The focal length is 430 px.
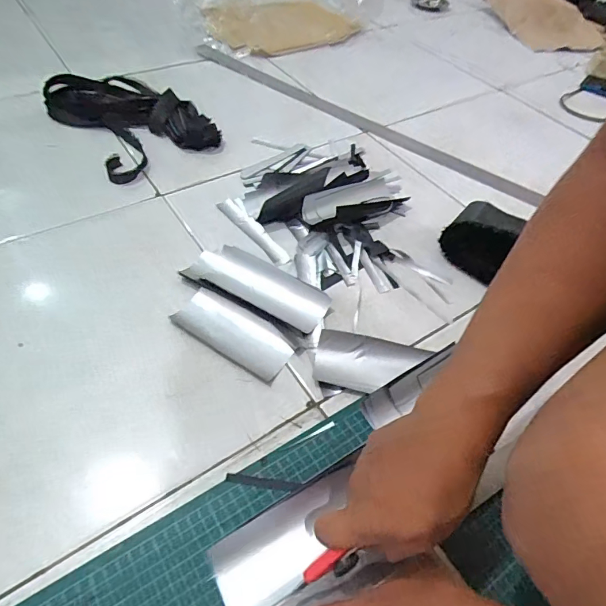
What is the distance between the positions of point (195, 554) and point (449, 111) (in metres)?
0.88

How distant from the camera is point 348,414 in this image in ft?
1.42

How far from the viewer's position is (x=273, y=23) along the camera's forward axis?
985mm

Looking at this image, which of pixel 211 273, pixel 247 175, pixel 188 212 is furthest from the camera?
pixel 247 175

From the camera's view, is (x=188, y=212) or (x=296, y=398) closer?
(x=296, y=398)

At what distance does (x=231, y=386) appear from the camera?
17.68 inches

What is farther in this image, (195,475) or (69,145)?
(69,145)

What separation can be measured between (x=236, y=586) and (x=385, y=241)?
1.453ft

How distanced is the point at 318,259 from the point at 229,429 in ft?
0.82

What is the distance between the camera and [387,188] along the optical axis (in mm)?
672

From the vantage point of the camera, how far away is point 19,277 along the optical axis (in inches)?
19.64

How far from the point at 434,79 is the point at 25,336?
3.315ft

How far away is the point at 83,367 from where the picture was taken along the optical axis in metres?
0.44

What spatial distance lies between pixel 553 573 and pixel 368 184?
0.55 metres

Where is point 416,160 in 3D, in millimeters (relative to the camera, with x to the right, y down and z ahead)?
(194, -244, 730)

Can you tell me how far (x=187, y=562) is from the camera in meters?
0.34

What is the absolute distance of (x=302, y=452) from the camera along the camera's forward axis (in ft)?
1.33

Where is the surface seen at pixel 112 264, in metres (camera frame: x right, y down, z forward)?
(-0.236, -0.048, 0.529)

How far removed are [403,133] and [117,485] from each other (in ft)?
2.44

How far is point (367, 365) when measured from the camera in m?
0.47

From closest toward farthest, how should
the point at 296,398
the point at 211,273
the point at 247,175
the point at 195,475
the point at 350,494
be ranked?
the point at 350,494 < the point at 195,475 < the point at 296,398 < the point at 211,273 < the point at 247,175

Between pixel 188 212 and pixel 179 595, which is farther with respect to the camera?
pixel 188 212

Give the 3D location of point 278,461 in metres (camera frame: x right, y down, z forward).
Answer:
(-0.023, 0.148, 0.398)
